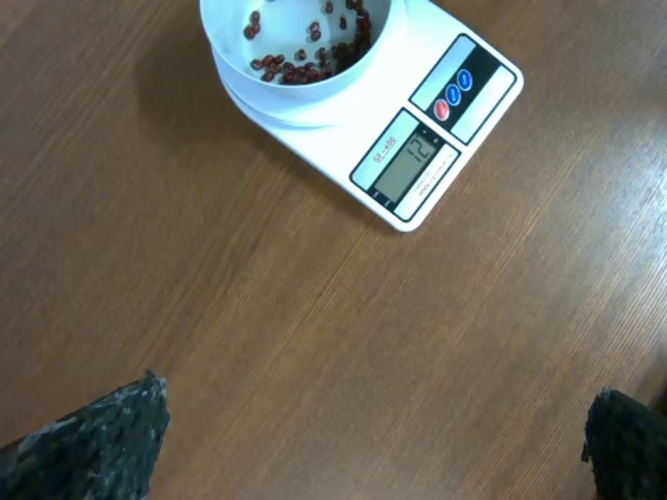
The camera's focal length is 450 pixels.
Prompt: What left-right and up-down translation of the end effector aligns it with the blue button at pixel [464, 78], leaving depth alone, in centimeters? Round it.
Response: Right 6 centimeters and up 4 centimeters.

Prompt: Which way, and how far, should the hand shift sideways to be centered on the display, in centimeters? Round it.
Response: Right 2 centimeters.

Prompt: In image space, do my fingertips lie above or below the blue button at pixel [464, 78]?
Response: Below.

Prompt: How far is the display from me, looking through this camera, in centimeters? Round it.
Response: About 33 centimeters.

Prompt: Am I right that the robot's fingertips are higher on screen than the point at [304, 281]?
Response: No.

